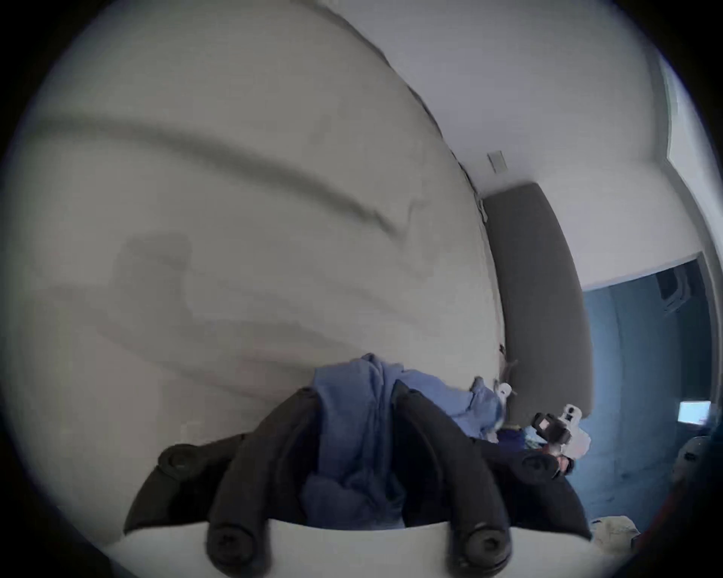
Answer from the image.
### Measure the straight-line distance from the spot at pixel (402, 270) to the spot at pixel (377, 308).
[1] 8.3 centimeters
[2] 17.7 centimeters
[1] 8.3 centimeters

### Measure the straight-line distance from the spot at pixel (307, 215) to the spot at pixel (203, 131).
[1] 5.9 centimeters
[2] 54.2 centimeters
[3] 12.3 centimeters
[4] 25.8 centimeters
[3] 12.3 centimeters

### Measure the straight-line distance from the spot at pixel (496, 165) to the spot at pixel (185, 265).
[1] 236.3 centimeters
[2] 163.2 centimeters
[3] 495.3 centimeters
[4] 342.1 centimeters
[2] 163.2 centimeters

### Which is closer to the camera if you compare the spot at pixel (377, 308) and the spot at pixel (402, 270)?
[1] the spot at pixel (377, 308)
[2] the spot at pixel (402, 270)
[1] the spot at pixel (377, 308)

### Estimate depth: the spot at pixel (404, 250).
[1] 48.2 centimeters
[2] 76.2 centimeters
[3] 19.3 centimeters
[4] 30.5 centimeters
[4] 30.5 centimeters

